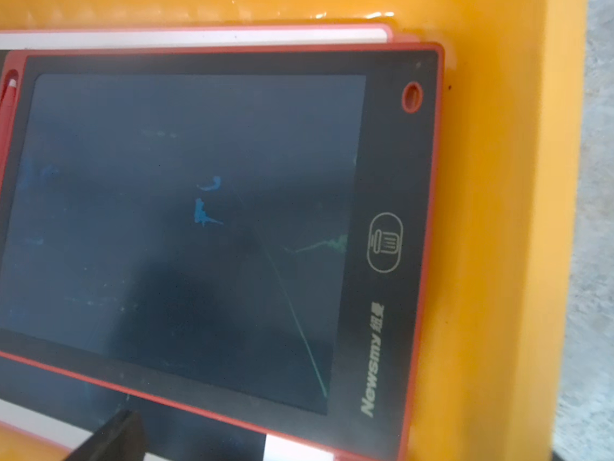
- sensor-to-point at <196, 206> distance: 14.8 cm
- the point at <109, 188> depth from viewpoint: 15.9 cm
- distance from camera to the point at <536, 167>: 7.1 cm
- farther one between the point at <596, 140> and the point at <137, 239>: the point at <137, 239>
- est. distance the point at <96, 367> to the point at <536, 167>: 17.3 cm
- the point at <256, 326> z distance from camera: 13.9 cm
